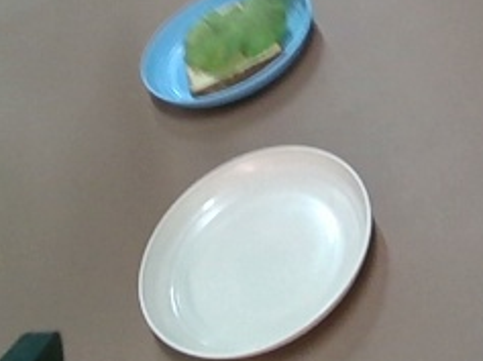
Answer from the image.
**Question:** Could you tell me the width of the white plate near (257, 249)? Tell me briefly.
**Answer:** The white plate near (257, 249): about 0.196 m.

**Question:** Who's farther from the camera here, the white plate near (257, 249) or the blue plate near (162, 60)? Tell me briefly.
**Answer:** The blue plate is further away.

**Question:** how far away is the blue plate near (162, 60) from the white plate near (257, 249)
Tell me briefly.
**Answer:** Straight line: 0.308 m.

